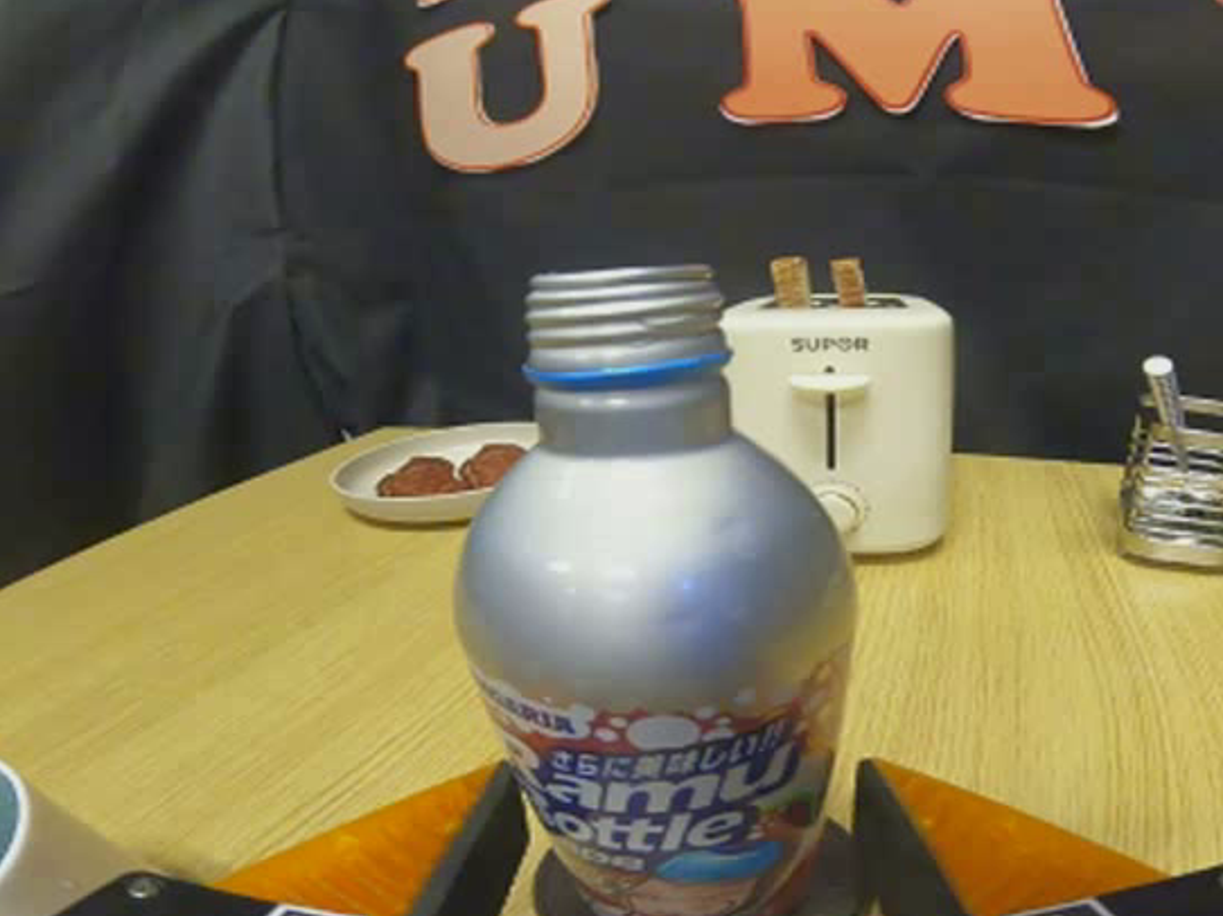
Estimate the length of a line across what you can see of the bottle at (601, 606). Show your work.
Real span ~ 6.2 cm
Edges: (456, 606), (854, 606)
Apparent span = 854 - 456 = 398 px
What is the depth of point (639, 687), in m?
0.102
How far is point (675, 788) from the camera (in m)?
0.112
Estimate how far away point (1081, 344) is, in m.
0.608
